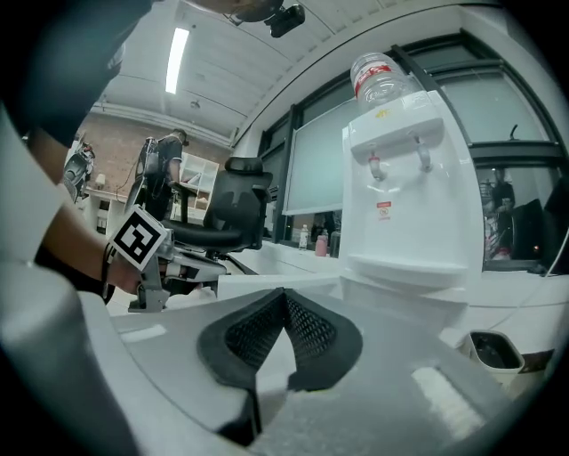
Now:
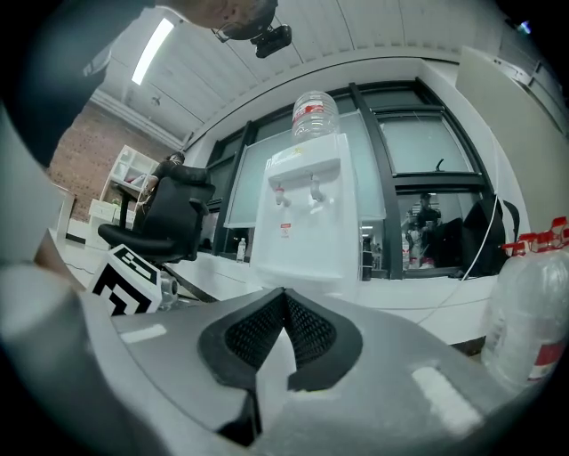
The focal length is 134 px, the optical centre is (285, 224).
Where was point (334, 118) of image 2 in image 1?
[403, 77]
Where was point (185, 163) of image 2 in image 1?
[237, 156]
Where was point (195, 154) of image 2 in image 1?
[244, 148]
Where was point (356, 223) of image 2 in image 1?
[478, 198]
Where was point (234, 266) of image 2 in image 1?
[299, 254]
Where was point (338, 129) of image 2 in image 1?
[412, 90]
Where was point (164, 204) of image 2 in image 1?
[223, 196]
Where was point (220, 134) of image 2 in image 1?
[265, 123]
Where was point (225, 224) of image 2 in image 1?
[283, 212]
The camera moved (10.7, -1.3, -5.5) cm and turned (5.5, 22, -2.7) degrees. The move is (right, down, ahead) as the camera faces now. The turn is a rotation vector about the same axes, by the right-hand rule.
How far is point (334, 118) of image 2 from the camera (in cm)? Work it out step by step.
Match in image 1: (403, 77)
Lens distortion: too large to triangulate
Depth ≈ 47.3 cm
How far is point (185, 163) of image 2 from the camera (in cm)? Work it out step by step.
Match in image 1: (237, 156)
Lens distortion: too large to triangulate
Depth ≈ 215.7 cm
